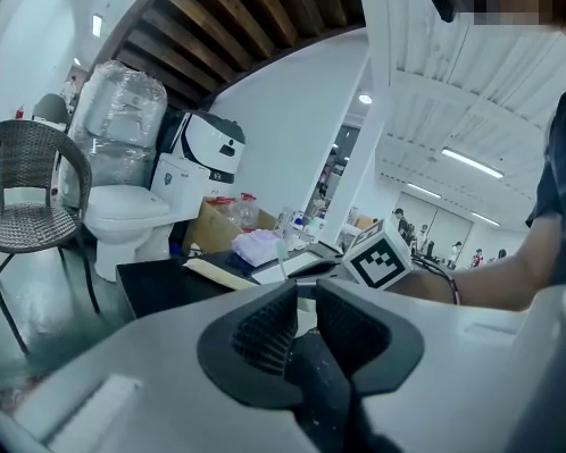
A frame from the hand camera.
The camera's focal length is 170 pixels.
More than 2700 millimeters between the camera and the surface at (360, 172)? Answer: no
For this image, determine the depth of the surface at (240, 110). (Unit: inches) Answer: 64.4 inches
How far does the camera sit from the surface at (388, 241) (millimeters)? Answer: 183 millimeters
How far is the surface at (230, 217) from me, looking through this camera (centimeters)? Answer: 131.3 centimeters
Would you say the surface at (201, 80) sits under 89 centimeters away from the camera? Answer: no
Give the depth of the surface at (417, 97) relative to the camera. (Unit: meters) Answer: 1.506 meters
